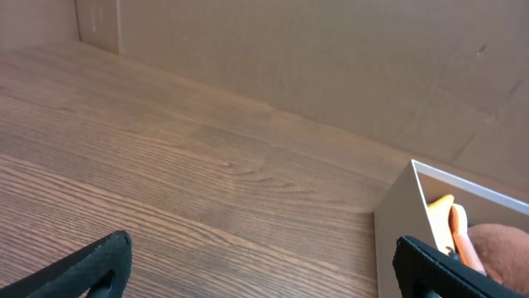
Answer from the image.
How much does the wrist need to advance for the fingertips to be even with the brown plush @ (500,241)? 15.6 cm
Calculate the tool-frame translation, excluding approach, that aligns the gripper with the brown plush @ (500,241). 26.8 cm to the right; 15.4 cm down
